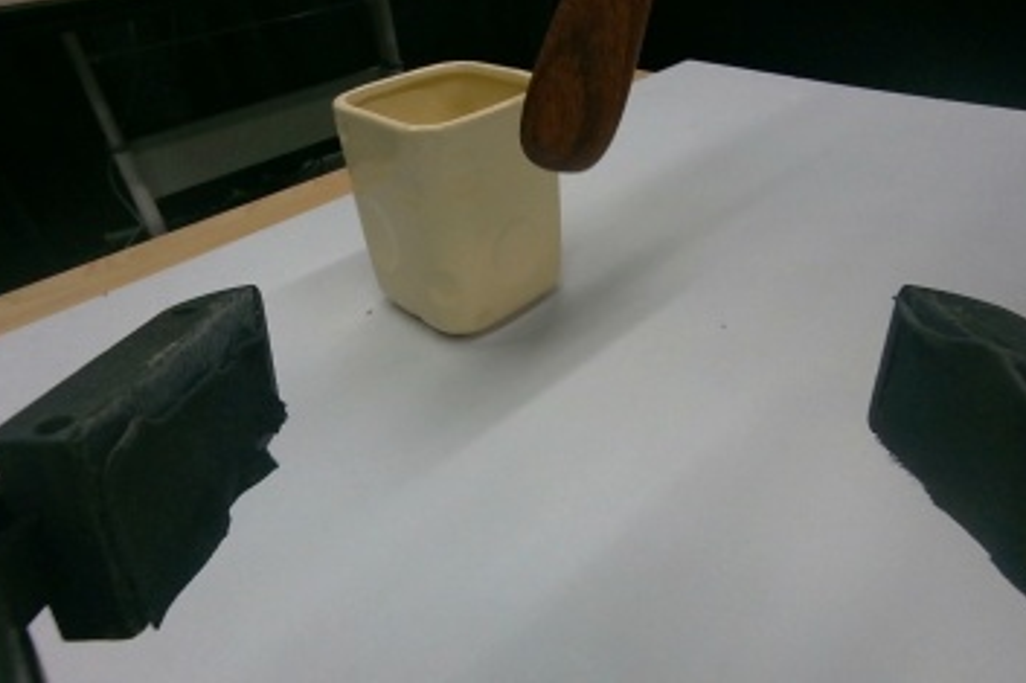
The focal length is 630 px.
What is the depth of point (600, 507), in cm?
23.2
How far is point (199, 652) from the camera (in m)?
0.197
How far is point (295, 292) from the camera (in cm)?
36.8
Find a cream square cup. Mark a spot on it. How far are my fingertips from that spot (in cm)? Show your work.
Where the fingertips would meet: at (557, 307), depth ≈ 10.8 cm
Cream square cup: at (457, 201), depth ≈ 26.7 cm
Forward = object depth - fingertip depth = 26.7 - 10.8 = 15.9 cm
Right of the fingertips ≈ -3.5 cm
Down from the fingertips ≈ -5.1 cm
Total distance = √(forward² + right² + down²) = √(15.9² + (-3.5)² + (-5.1)²) = 17.1 cm
